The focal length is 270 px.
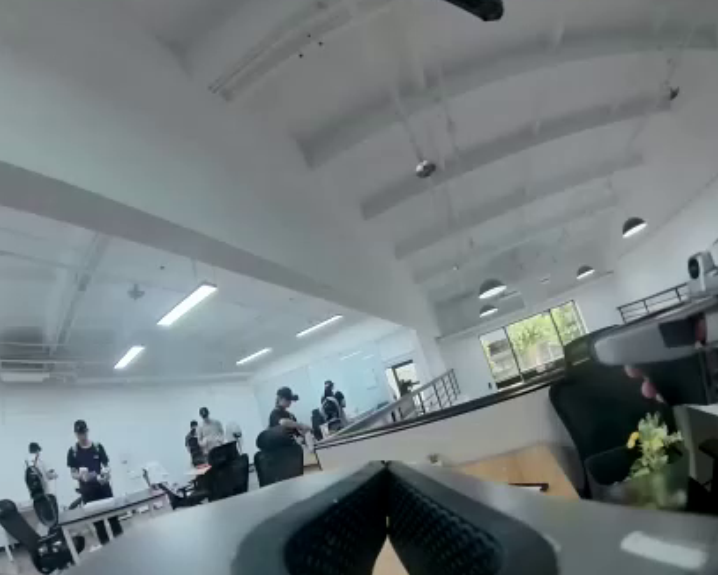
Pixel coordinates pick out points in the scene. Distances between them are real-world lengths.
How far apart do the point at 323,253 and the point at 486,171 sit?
3.11m

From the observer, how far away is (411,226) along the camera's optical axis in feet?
15.66

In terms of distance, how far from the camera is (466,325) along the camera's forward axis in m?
6.23

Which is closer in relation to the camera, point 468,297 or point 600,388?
point 600,388

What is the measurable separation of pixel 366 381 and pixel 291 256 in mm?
4568

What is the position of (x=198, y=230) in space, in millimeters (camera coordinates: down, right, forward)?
(-299, -786, 1245)

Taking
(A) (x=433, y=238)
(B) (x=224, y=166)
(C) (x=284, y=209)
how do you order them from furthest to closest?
(A) (x=433, y=238), (C) (x=284, y=209), (B) (x=224, y=166)

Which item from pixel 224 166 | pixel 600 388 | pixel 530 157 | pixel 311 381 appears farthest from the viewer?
pixel 311 381

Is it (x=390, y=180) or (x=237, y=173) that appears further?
(x=390, y=180)

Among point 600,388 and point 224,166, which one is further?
point 224,166

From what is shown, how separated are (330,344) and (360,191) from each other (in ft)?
12.85

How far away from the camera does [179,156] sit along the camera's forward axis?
127.7 cm

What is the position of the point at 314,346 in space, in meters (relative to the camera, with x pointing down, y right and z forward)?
(1.462, -1.124, 6.561)

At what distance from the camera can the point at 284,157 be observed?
246.6 cm

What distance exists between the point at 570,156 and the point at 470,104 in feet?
8.31

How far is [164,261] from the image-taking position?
344.4 cm

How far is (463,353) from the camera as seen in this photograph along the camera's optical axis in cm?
605.1

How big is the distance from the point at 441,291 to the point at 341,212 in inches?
162.38

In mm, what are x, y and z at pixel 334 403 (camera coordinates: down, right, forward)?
(2157, -499, 4704)

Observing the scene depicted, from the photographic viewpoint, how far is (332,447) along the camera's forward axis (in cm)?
137.1

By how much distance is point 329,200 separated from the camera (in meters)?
3.14

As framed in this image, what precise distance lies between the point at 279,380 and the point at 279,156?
223.30 inches

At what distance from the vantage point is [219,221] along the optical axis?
140.2cm
